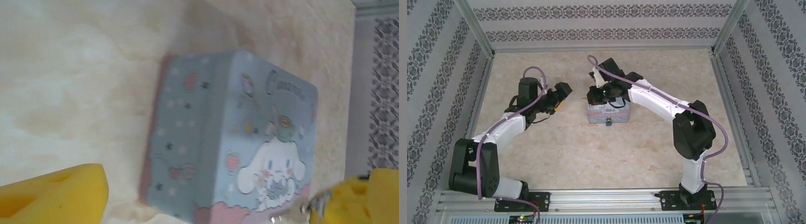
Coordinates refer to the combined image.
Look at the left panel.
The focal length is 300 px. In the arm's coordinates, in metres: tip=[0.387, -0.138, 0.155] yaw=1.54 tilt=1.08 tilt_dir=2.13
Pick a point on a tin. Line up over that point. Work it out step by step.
Tin: pixel (233, 138)
Where the gripper would land: (35, 138)
Gap right in the image ≈ 0.089 m
Gap up in the image ≈ -0.004 m
Image right, in the arm's axes = (cos(yaw), sin(yaw)) = (cos(1.54), sin(1.54)) = (0.031, 1.000)
Image up, in the arm's axes = (-sin(yaw), cos(yaw)) = (-1.000, 0.031)
Move = gap right × image right + gap up × image up = 0.089 × (0.031, 1.000) + (-0.004) × (-1.000, 0.031) = (0.007, 0.089) m
New position = tip + move = (0.387, -0.138) + (0.007, 0.089) = (0.394, -0.049) m
Distance to move = √(0.007² + 0.089²) = 0.089 m
Already lined up (within 0.02 m)? 0.089 ≥ 0.02, so no
